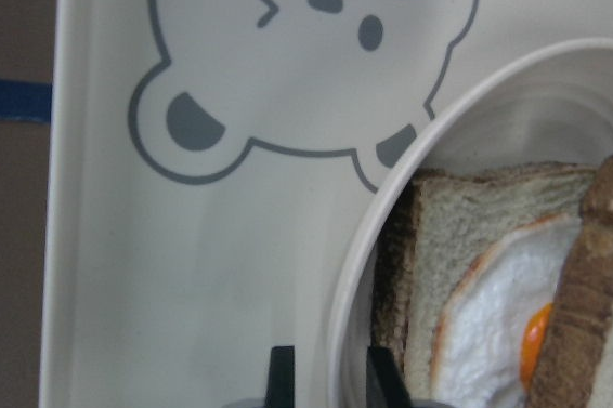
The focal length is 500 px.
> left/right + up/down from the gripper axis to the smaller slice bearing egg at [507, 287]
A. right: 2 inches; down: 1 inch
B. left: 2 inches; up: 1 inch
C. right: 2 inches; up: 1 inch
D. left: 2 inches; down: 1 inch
C. right: 2 inches; up: 1 inch
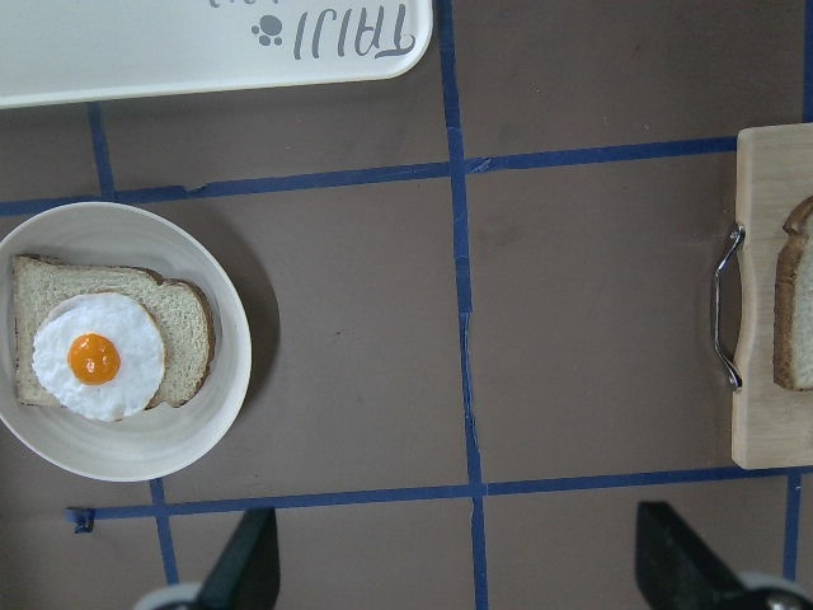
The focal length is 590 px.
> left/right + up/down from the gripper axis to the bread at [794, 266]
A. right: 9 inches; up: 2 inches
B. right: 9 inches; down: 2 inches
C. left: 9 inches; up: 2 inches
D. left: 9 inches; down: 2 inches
A. right: 9 inches; up: 2 inches
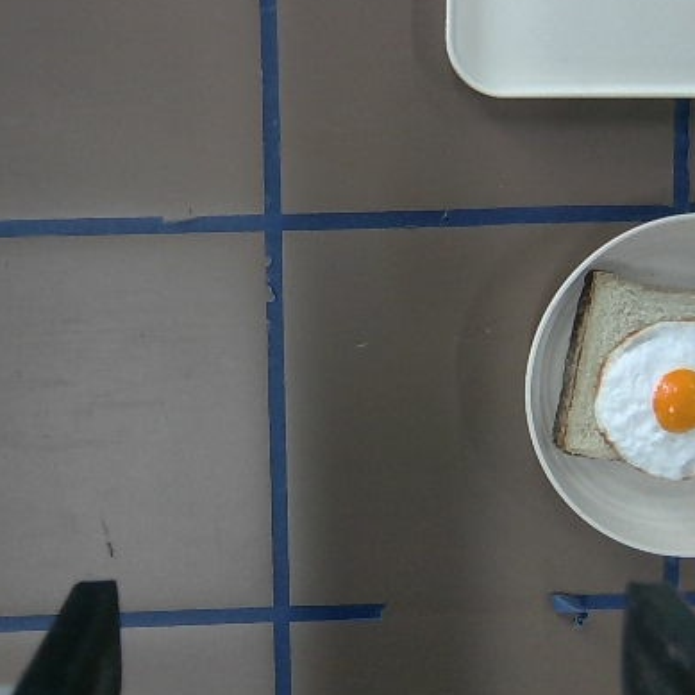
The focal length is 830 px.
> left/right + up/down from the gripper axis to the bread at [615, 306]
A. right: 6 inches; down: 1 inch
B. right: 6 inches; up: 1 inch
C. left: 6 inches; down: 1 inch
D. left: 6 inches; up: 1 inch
B. right: 6 inches; up: 1 inch
